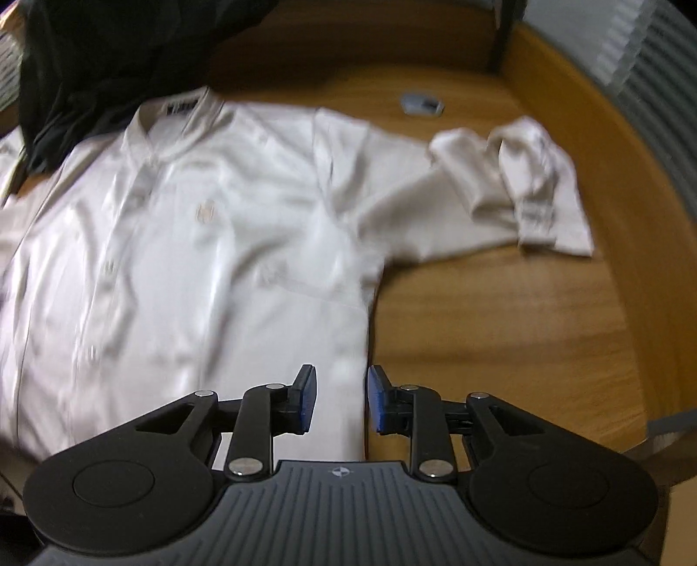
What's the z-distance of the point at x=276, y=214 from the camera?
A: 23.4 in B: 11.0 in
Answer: B
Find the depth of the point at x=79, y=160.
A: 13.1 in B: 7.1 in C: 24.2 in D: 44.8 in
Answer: A
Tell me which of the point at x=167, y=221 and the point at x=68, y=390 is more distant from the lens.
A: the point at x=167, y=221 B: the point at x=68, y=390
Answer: A
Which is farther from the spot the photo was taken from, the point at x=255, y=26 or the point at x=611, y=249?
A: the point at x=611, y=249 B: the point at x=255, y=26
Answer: B
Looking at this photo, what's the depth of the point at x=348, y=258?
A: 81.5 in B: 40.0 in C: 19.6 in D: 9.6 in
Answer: D
